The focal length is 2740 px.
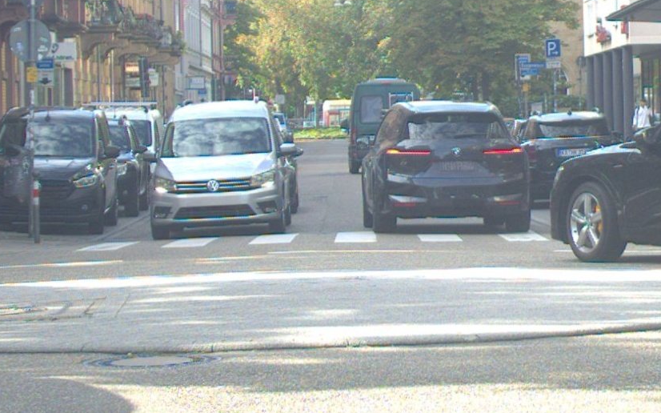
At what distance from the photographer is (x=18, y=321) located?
1794 centimetres

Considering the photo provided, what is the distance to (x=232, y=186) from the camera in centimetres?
3580

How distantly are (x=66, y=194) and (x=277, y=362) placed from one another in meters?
23.4

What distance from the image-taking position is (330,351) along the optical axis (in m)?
15.8

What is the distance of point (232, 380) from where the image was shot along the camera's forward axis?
47.4 feet

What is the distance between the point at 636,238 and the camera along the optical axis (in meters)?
24.6

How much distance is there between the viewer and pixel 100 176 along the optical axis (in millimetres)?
38825

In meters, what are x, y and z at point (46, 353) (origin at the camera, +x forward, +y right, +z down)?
(16.21, -1.67, 0.85)

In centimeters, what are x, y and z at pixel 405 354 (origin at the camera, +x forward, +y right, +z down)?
(1550, 42, 83)

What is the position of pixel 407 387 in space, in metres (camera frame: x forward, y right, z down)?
(13.99, 0.39, 0.92)

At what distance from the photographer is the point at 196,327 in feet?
55.5

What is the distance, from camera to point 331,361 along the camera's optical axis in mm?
15235

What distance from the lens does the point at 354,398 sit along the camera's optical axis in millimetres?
13444
